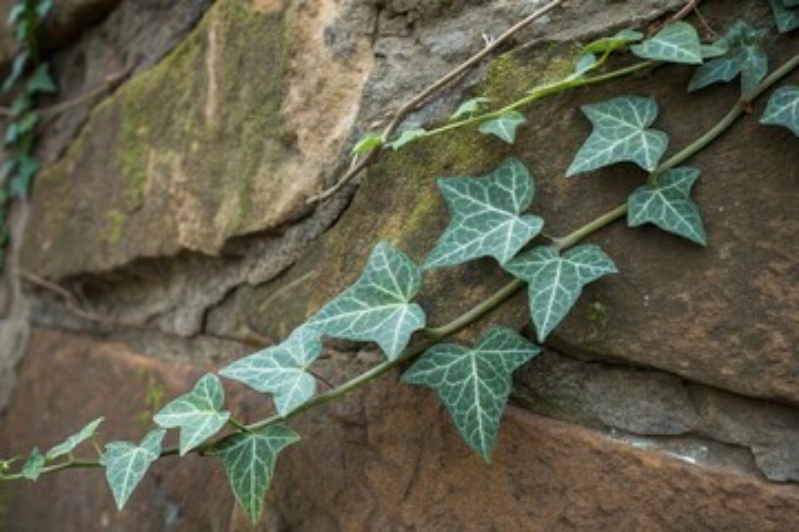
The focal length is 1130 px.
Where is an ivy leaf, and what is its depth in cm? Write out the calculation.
Position in the image: (473, 382)
Edges: (458, 431), (498, 329)
Size in the image = sqrt((498 - 458)**2 + (431 - 329)**2) = 110 px
True size ~ 4.8 cm
Distance = focal length * true size / size in the image = 1130 * 4.8 / 110 = 49.3 cm
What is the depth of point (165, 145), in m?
0.722
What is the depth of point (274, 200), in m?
0.623
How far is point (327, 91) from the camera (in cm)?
60.2
